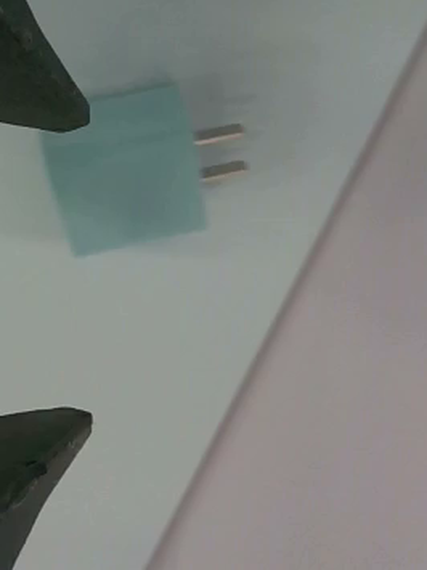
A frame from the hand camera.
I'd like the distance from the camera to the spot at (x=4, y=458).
About 10.8cm

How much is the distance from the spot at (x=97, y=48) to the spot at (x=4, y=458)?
About 10.8cm

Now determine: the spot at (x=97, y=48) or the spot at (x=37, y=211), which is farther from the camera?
The spot at (x=37, y=211)

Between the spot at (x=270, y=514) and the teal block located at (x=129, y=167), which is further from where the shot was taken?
The spot at (x=270, y=514)

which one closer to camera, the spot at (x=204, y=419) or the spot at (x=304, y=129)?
The spot at (x=304, y=129)

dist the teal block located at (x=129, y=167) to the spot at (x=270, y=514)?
About 13.4cm

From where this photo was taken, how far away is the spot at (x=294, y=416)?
About 22.1cm

